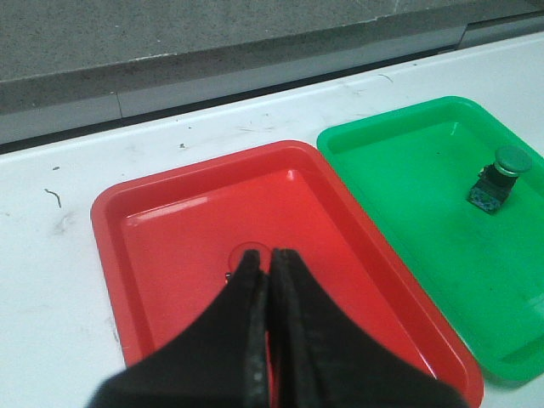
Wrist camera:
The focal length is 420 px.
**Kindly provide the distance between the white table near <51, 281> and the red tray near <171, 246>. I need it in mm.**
113 mm.

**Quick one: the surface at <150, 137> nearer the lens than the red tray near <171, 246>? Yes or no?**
No.

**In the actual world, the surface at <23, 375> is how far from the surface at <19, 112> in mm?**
286 mm.

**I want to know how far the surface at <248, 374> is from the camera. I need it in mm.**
63 mm.

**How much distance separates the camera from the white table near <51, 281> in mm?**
397 mm.

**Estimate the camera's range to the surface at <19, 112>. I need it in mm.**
477 mm.

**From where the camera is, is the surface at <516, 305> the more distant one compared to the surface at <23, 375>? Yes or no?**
Yes.

